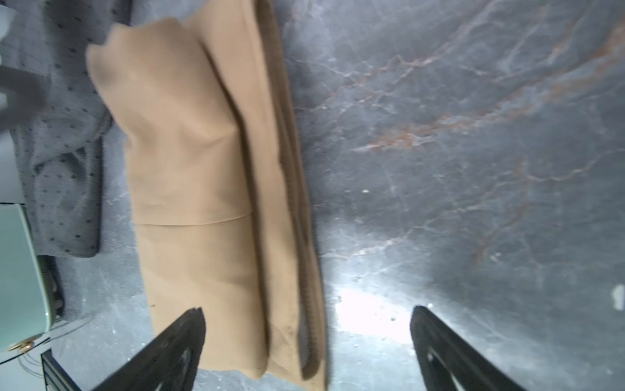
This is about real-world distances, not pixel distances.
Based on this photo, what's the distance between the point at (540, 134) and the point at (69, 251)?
45.2 centimeters or so.
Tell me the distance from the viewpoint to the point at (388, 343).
Approximately 12.3 centimeters.
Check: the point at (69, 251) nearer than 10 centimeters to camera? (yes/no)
no
